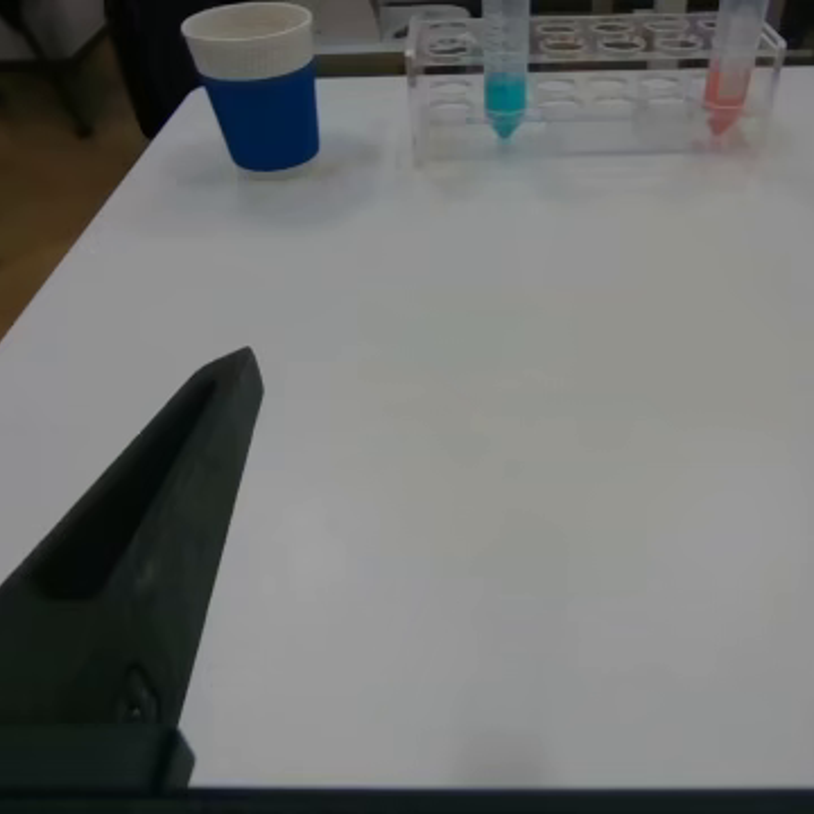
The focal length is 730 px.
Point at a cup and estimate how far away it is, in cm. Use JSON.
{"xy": [254, 114], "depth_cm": 44.9}
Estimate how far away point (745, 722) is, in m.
0.222
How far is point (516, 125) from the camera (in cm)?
48.9
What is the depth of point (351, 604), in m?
0.254
